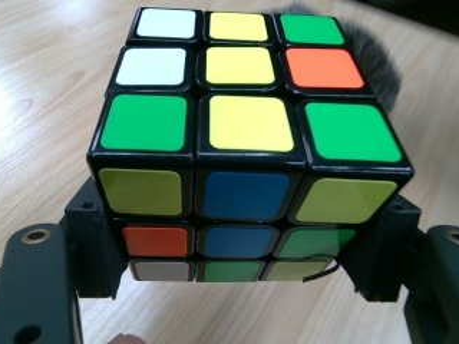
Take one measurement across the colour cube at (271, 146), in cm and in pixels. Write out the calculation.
True size ≈ 5.8 cm
Edges: (92, 142), (402, 150)
Apparent size = √((402 − 92)² + (150 − 142)²) = 310 px
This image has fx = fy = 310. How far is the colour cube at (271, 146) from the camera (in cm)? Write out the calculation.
Distance from the camera = focal length × true size / apparent size = 310 × 5.8 / 310 = 5.8 cm
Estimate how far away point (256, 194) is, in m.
0.060
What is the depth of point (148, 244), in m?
0.080
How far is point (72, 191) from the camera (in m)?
0.185
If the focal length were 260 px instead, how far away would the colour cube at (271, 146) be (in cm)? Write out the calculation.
Distance from the camera = focal length × true size / apparent size = 260 × 5.8 / 310 = 4.9 cm
